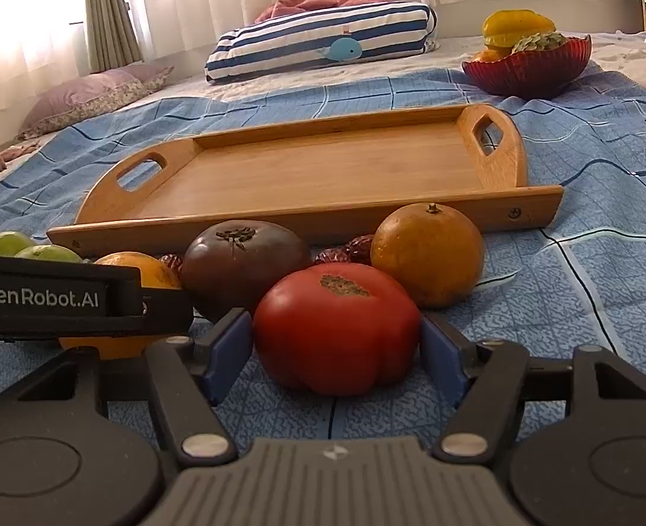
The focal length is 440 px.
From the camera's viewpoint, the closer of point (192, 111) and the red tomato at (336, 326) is the red tomato at (336, 326).
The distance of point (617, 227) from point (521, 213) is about 5.8 centimetres.
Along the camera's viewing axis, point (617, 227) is 19.9 centimetres out.
